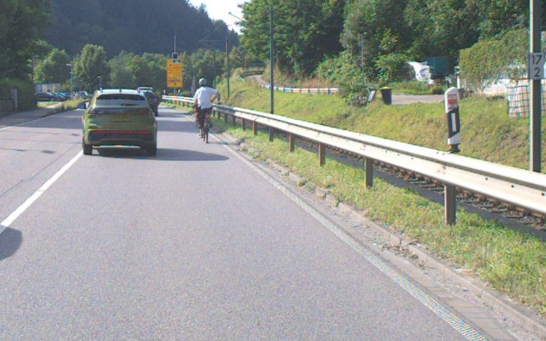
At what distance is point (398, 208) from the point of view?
38.1ft

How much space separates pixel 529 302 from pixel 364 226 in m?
4.54

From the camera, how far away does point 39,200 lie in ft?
45.4

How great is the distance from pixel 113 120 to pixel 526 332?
16600 millimetres

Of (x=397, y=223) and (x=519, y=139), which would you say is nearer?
(x=397, y=223)

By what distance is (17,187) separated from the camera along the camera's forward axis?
1569cm

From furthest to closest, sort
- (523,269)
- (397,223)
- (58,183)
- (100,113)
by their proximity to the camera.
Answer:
1. (100,113)
2. (58,183)
3. (397,223)
4. (523,269)

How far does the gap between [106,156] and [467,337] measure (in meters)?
17.4

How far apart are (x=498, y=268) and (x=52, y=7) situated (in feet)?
218

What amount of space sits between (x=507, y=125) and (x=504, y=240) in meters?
25.8

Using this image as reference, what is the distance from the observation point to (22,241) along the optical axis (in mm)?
10191

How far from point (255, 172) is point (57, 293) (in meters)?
11.8

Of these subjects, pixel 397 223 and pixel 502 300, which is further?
pixel 397 223

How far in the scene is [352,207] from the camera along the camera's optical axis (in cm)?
1304

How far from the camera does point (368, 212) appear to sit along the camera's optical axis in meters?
12.5

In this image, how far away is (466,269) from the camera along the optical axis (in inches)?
343

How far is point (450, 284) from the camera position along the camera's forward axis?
848 cm

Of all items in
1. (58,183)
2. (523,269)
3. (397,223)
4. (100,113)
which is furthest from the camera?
(100,113)

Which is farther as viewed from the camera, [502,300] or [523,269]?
[523,269]

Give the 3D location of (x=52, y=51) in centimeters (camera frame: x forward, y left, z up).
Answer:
(6995, 1528, 790)

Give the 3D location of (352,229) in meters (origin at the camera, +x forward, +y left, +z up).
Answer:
(11.61, -0.88, -0.62)

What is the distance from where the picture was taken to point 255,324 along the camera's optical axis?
6.79 m

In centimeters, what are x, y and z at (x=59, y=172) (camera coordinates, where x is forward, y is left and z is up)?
(1844, 387, -5)
